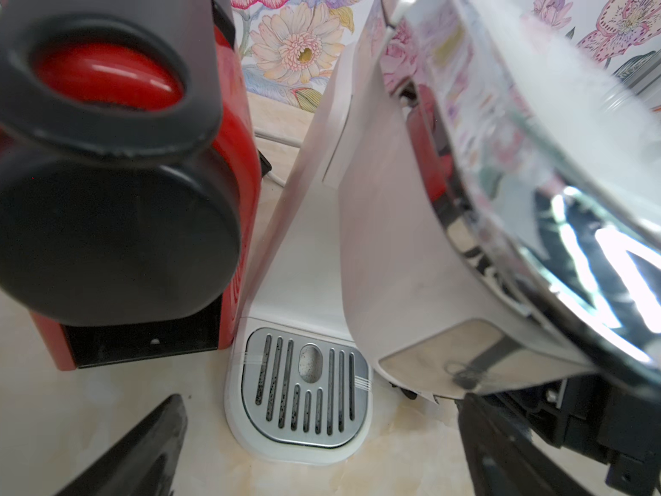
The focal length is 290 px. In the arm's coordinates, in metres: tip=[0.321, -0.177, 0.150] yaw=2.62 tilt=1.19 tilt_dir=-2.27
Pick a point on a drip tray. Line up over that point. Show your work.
Drip tray: at (307, 385)
Going straight down, the gripper lands at: (240, 456)
Error right in the image ≈ 0.037 m
Error up in the image ≈ 0.041 m
Image right, in the arm's axes = (cos(yaw), sin(yaw)) = (cos(2.62), sin(2.62)) = (-0.867, 0.498)
Image up, in the arm's axes = (-sin(yaw), cos(yaw)) = (-0.498, -0.867)
Move = error right × image right + error up × image up = 0.037 × (-0.867, 0.498) + 0.041 × (-0.498, -0.867) = (-0.052, -0.017) m
New position = tip + move = (0.321, -0.177) + (-0.052, -0.017) = (0.269, -0.194) m
Length of the move = √((-0.052)² + (-0.017)²) = 0.055 m
Already lined up (within 0.02 m)? 0.055 ≥ 0.02, so no
